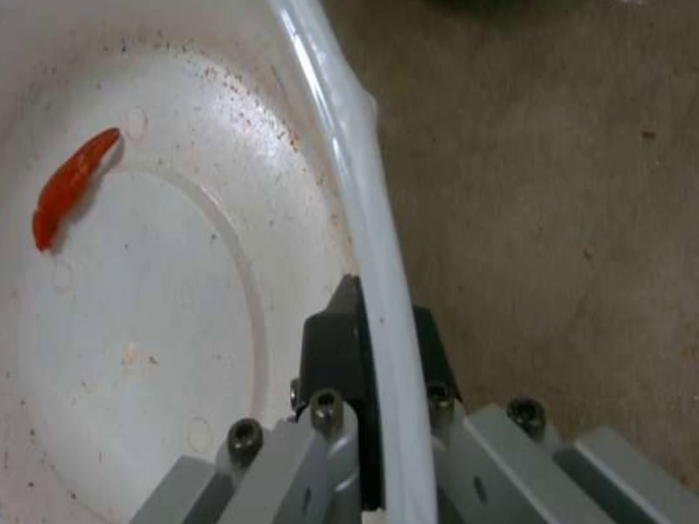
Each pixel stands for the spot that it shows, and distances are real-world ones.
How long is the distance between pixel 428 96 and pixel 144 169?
585mm

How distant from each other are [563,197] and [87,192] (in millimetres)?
660

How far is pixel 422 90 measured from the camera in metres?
0.703

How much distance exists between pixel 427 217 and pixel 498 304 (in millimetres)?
158

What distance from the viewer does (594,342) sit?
2.206 ft

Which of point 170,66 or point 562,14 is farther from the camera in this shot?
point 562,14

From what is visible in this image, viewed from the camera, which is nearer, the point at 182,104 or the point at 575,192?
the point at 182,104

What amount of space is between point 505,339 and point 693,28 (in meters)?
0.406

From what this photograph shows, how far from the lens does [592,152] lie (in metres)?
0.650

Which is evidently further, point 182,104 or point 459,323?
point 459,323

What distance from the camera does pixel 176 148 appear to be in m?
0.186

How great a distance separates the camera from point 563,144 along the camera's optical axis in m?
0.659

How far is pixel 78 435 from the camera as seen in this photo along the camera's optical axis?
18.6 cm

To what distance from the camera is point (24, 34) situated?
6.60 inches

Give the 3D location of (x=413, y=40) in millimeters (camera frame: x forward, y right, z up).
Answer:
(697, 103, 271)

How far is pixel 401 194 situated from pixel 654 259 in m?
0.380

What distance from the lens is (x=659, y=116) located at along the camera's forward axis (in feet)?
1.995

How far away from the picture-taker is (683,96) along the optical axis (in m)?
0.599

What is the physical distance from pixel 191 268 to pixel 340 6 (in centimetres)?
63.0

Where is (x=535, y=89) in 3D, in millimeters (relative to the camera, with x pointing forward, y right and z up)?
(658, 281, 197)

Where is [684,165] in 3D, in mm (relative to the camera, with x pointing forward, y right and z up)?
(608, 462, 100)
